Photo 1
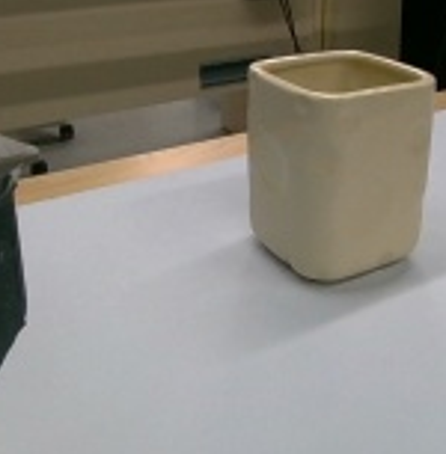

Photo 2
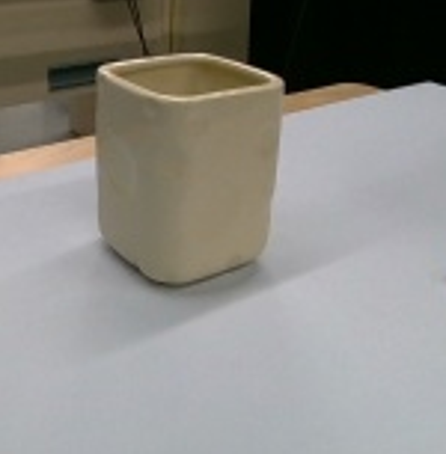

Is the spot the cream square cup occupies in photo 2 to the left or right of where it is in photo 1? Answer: left
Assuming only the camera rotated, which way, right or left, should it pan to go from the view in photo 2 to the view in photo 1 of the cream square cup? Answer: left
